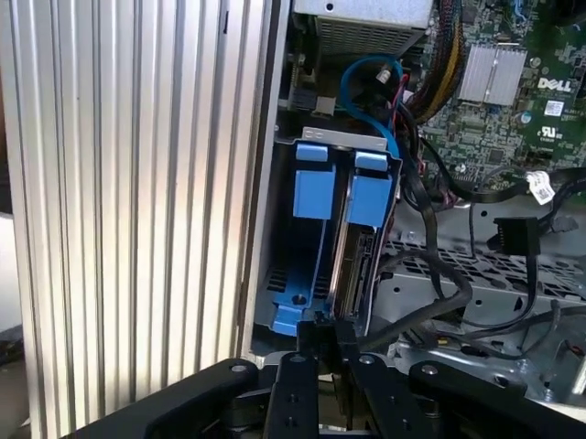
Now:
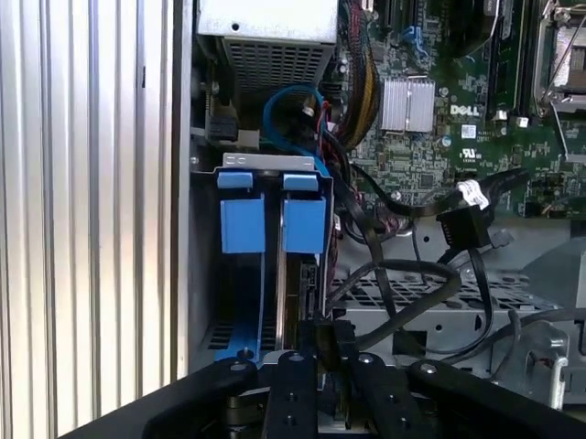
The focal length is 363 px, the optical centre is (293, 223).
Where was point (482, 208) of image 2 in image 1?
[546, 201]
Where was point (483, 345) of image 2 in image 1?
[519, 325]
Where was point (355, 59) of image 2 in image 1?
[444, 30]
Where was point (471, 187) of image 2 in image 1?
[539, 179]
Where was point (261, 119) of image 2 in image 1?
[338, 85]
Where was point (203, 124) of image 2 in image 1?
[287, 96]
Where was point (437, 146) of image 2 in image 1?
[514, 121]
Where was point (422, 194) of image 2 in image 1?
[488, 169]
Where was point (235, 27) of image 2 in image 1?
[330, 7]
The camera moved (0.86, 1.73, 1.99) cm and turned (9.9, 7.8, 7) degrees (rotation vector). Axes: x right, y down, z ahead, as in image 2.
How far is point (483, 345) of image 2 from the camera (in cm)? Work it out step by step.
In image 1: (519, 325)
Lens distortion: small
Without the rotation = (519, 325) rotated by (-9.9, -7.8, -7) degrees = (480, 360)
Disparity in y = 360 - 345 = 15 px
Pixels from centre = 360 - 223 = 137 px
Depth = (focal length · move down - pixels from centre · move ahead) / disparity = (363 · 1.73 - 137 · 1.99) / 15 = (627.99 - 272.63) / 15 = 355.36 / 15 = 23.7 cm
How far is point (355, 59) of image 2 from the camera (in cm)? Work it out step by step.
In image 1: (444, 30)
Lens distortion: small
Without the rotation = (444, 30) rotated by (-9.9, -7.8, -7) degrees = (362, 98)
Disparity in y = 98 - 59 = 39 px
Pixels from centre = 98 - 223 = -125 px
Depth = (focal length · move down - pixels from centre · move ahead) / disparity = (363 · 1.73 - (-125) · 1.99) / 39 = (627.99 - (-248.75)) / 39 = 876.74 / 39 = 22.5 cm
